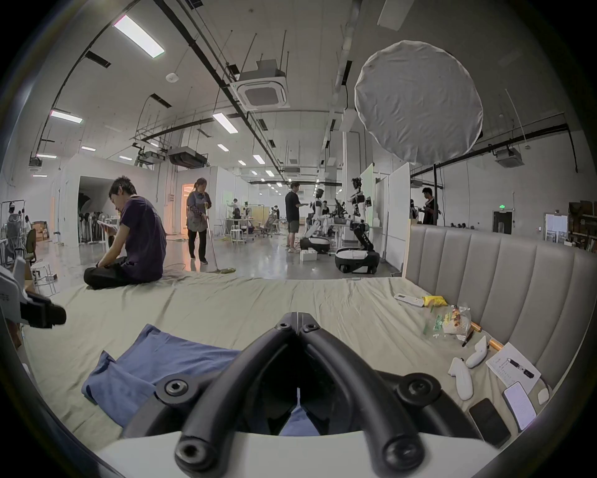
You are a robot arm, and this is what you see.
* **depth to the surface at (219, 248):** 4.55 m
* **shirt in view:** yes
